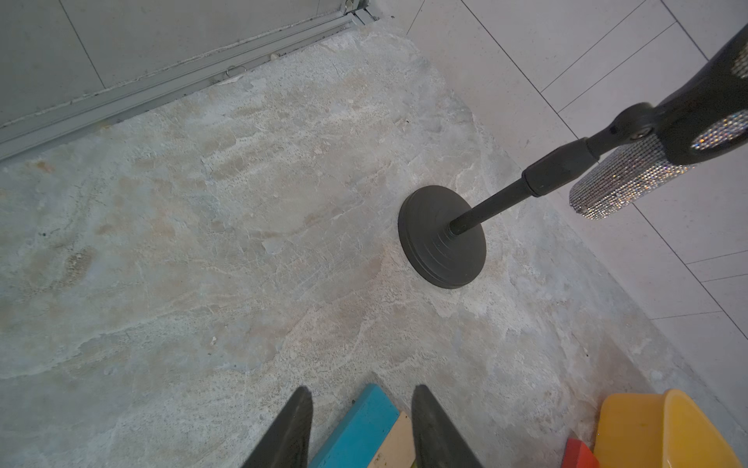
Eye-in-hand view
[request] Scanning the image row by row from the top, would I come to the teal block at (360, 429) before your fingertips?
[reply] no
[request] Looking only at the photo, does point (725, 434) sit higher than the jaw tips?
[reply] no
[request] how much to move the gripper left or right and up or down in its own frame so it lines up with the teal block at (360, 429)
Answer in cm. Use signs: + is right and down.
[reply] (-0.2, 10.9)
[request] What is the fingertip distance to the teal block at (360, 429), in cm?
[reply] 12.0
